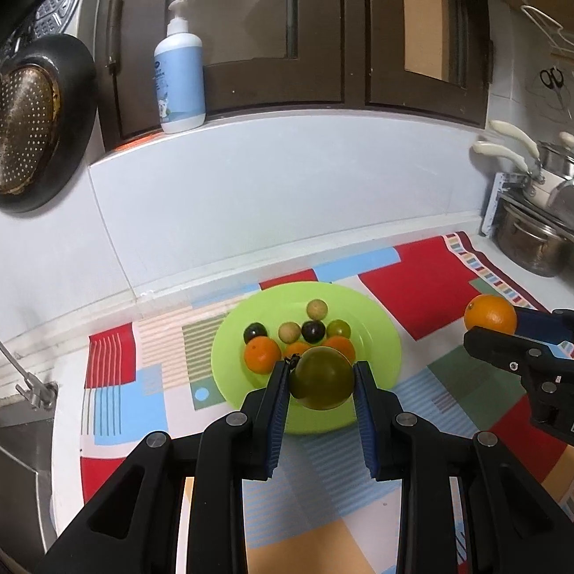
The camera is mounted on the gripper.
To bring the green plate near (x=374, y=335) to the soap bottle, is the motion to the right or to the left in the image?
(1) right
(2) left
(2)
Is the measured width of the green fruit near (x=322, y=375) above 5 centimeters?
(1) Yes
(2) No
(2)
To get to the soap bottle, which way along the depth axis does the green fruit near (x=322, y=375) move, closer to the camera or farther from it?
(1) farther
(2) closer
(1)
